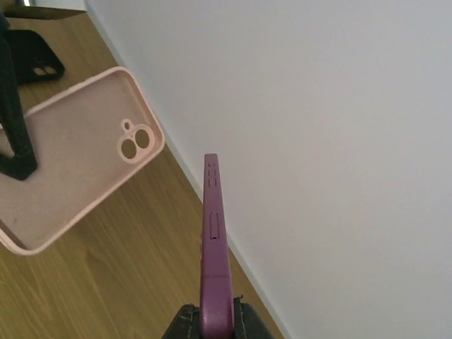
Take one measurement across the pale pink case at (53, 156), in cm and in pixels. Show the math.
Physical size ≈ 7.7 cm
Edge pixels: (30, 110), (82, 215)
Size in the image = √((82 - 30)² + (215 - 110)²) = 117 px
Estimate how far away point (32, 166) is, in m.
0.211
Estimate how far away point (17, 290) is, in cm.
32.6
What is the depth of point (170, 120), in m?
0.593
